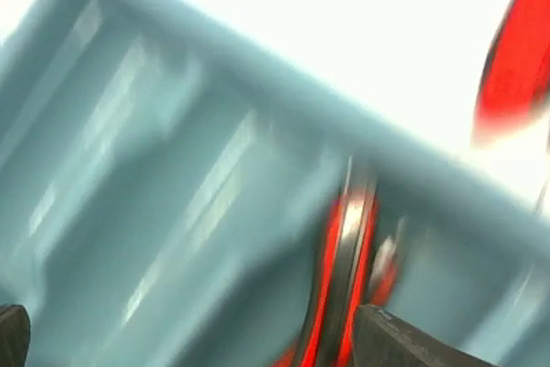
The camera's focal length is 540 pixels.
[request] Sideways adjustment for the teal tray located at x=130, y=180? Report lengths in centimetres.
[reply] left 4.7 cm
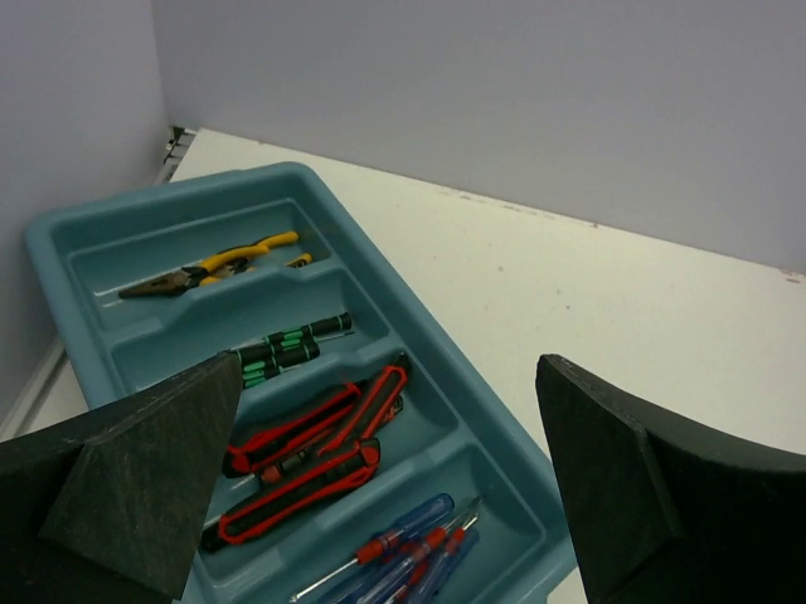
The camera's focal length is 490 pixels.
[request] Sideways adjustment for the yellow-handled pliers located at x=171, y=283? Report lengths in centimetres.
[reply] left 24.4 cm
